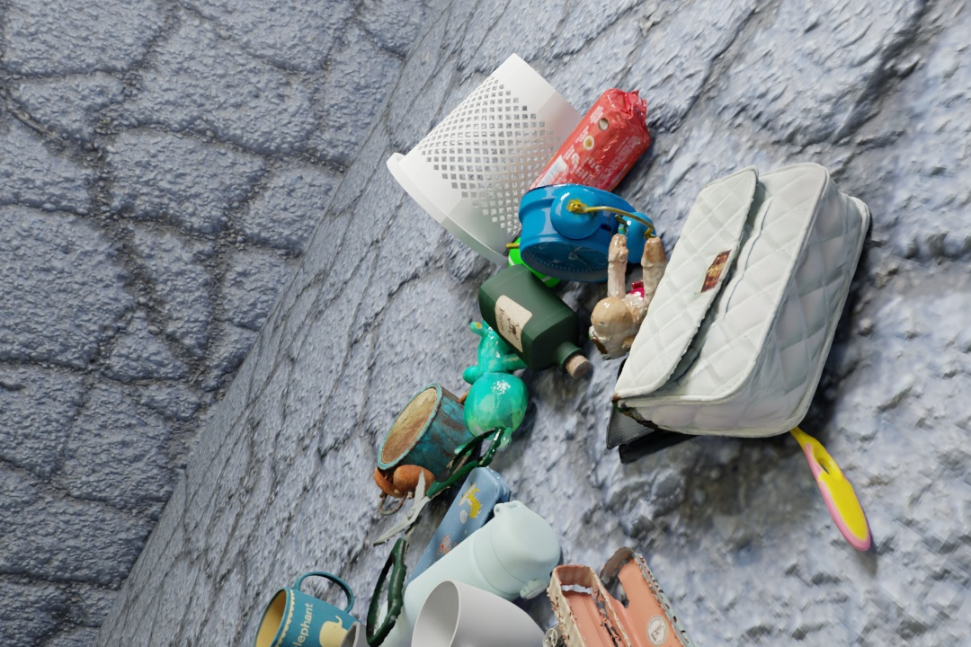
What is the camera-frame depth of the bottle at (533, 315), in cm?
80.4
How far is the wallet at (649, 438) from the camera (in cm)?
64.6
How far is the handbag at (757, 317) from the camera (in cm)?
56.5
